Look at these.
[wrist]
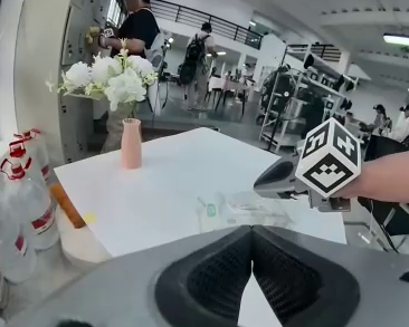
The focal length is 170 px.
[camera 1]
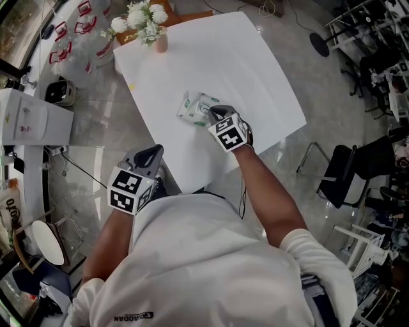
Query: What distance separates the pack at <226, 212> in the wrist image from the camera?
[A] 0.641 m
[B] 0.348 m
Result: [B]
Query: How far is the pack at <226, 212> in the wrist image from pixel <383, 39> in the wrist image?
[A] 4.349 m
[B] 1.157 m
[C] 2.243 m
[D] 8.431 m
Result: [A]
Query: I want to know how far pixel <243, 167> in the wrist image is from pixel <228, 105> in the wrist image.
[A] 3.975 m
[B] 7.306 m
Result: [A]
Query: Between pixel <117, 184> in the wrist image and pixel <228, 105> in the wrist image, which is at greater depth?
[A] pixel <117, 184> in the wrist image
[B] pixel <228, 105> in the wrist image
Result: [B]
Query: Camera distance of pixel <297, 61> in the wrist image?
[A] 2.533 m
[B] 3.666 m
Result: [A]
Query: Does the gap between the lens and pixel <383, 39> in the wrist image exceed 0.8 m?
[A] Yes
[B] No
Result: [A]
